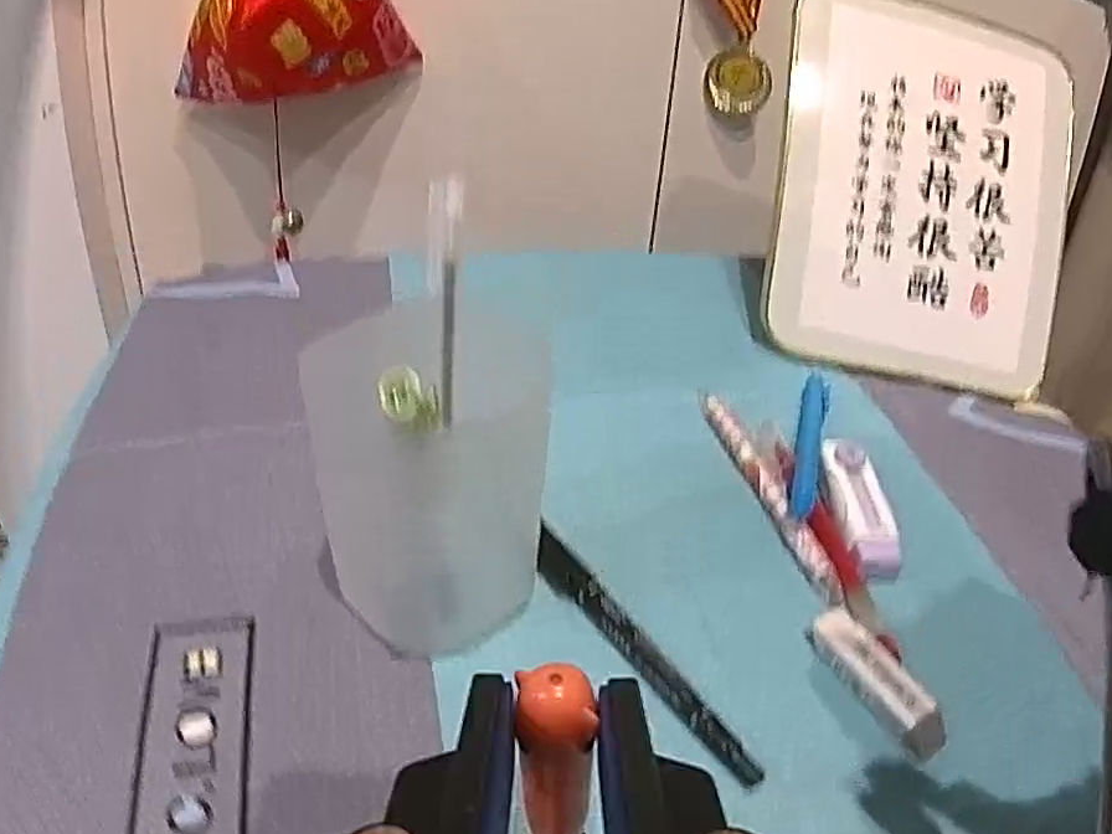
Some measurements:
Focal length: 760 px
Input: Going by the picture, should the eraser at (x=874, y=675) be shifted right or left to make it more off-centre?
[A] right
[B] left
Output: [A] right
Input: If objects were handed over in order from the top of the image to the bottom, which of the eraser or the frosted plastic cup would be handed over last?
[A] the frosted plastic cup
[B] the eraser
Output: [B] the eraser
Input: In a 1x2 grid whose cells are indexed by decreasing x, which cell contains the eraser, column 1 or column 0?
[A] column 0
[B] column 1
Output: [A] column 0
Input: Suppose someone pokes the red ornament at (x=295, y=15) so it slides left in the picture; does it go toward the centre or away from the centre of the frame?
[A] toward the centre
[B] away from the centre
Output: [B] away from the centre
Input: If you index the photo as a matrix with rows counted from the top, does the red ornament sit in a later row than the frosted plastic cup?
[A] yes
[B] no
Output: [B] no
